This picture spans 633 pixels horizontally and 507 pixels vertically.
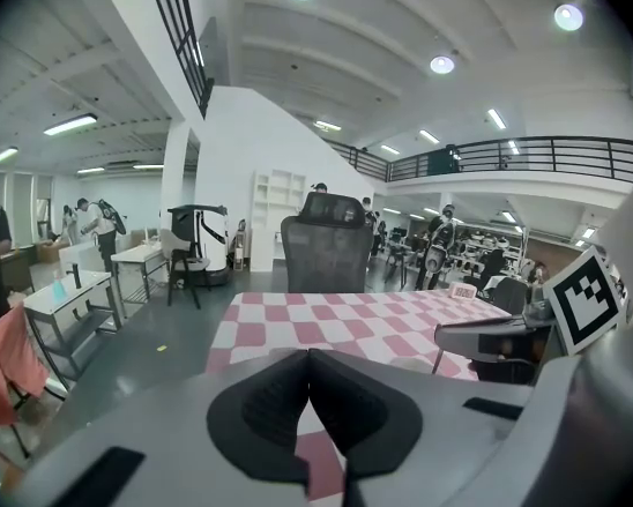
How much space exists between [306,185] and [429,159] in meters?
4.493

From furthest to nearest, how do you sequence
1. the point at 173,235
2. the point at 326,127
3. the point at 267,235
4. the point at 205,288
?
the point at 326,127 > the point at 267,235 > the point at 205,288 > the point at 173,235

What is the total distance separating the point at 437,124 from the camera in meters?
5.512

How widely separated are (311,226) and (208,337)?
52.62 inches

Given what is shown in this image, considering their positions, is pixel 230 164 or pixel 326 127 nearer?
pixel 230 164

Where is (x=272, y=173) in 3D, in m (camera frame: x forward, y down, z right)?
(3.309, -1.614, -0.877)

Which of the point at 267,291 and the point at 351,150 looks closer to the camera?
the point at 267,291

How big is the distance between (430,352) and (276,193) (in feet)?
11.743

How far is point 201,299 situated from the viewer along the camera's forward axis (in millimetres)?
1875

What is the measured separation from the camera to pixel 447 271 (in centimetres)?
459.5

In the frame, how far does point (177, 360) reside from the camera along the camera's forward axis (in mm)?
956

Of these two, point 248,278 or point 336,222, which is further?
point 248,278

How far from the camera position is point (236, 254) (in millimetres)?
2969

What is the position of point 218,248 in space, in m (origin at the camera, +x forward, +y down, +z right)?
(2.197, -0.073, -1.331)

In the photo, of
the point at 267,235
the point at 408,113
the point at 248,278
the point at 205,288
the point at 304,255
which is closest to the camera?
the point at 304,255

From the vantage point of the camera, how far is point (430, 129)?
6008 millimetres

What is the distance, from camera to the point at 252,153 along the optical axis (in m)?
3.133

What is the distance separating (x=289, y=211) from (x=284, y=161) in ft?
3.543

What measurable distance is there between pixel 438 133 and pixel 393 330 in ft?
30.908

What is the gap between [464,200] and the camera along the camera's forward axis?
4569 millimetres

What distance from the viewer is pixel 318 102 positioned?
6113 mm

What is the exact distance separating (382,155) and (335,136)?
2.703m

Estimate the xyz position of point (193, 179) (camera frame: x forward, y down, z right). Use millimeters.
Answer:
(4528, -2351, -3771)
